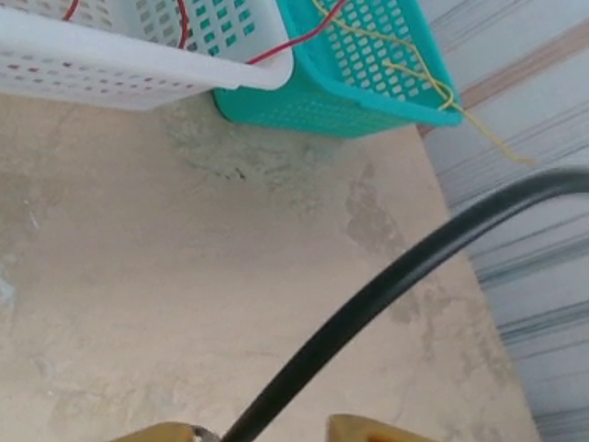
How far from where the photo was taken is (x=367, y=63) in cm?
62.0

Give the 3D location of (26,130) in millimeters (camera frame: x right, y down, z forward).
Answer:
(-153, -52, 330)

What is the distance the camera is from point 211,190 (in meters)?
0.430

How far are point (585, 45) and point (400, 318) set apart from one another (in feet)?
1.361

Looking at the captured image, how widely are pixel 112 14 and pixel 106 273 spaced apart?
19.3 cm

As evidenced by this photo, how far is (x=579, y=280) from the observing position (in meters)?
0.728

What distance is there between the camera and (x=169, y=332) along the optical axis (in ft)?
1.155

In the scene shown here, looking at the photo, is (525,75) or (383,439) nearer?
(383,439)

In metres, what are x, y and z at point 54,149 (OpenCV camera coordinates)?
(-0.140, -0.042, 0.339)

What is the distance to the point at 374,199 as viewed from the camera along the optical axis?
609mm

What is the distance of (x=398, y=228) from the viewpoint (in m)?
0.626

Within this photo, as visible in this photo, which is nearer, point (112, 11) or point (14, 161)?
point (14, 161)

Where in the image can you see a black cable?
(380, 299)

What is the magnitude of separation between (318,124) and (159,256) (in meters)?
0.210

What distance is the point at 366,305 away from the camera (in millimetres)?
86

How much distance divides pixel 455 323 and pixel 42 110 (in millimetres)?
467

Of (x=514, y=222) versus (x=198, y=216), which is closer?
(x=198, y=216)

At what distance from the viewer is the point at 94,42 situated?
0.247 m
